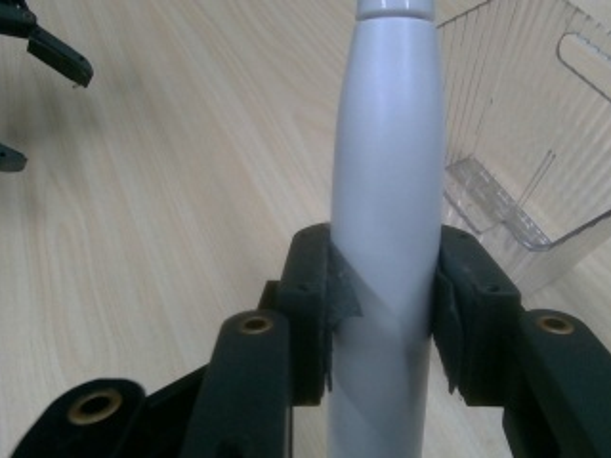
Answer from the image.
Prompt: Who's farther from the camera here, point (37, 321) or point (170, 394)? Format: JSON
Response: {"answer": "point (37, 321)"}

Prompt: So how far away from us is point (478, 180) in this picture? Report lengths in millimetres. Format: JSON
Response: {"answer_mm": 261}

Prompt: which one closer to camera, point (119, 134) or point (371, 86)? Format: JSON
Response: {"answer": "point (371, 86)"}

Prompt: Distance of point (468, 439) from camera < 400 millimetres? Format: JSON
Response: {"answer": true}

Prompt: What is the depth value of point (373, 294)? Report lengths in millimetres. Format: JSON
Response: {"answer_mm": 86}

